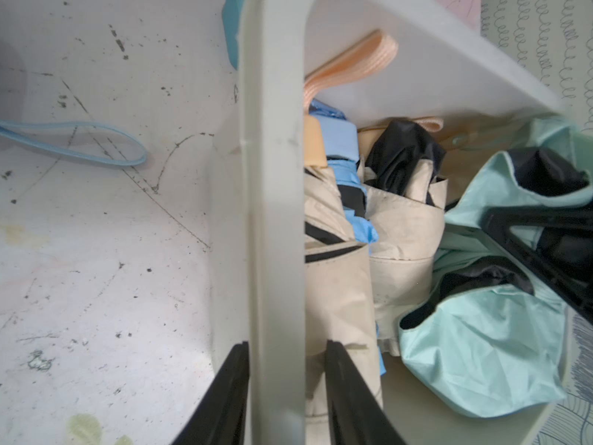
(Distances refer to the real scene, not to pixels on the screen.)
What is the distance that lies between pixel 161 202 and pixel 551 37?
24.86 inches

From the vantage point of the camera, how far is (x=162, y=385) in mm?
178

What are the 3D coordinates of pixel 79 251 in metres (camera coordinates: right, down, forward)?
(-0.133, 0.016, 0.148)

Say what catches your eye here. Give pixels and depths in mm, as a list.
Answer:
- mint-green umbrella [483,347]: 168 mm

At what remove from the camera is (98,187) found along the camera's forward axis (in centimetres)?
15.2

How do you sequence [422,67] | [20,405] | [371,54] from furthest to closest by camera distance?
1. [20,405]
2. [422,67]
3. [371,54]

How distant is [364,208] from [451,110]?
0.267 ft

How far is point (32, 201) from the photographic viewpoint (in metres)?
0.136

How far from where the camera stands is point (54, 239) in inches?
5.58

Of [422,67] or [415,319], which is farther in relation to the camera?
[415,319]

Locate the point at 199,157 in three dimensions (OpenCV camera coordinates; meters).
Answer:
(-0.074, -0.046, 0.185)

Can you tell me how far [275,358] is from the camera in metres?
0.060

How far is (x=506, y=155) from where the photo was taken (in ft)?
0.528

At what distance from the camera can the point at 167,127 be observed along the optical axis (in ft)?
0.563

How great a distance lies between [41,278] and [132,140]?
0.092 meters

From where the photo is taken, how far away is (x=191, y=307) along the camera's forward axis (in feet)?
0.613

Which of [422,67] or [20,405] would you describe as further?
[20,405]

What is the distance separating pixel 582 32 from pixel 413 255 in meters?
0.513
